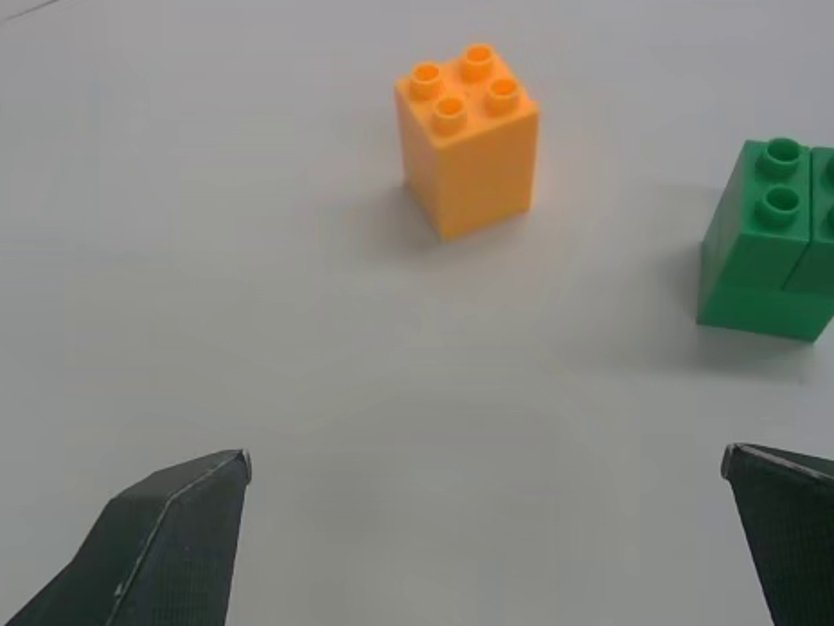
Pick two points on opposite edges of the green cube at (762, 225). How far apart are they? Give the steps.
Actual size ≈ 3.5 cm
Edges: (737, 286), (797, 143)
Apparent size = √((797 − 737)² + (286 − 143)²) = 155 px
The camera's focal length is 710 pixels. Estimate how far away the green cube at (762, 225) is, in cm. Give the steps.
Depth = focal length × actual size ÷ apparent size = 710 × 3.5 ÷ 155 = 16.0 cm
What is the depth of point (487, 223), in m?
0.204
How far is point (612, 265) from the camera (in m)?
0.193
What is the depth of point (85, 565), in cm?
6.5
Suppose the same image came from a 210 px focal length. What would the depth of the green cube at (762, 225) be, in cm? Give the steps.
Depth = focal length × actual size ÷ apparent size = 210 × 3.5 ÷ 155 = 4.7 cm
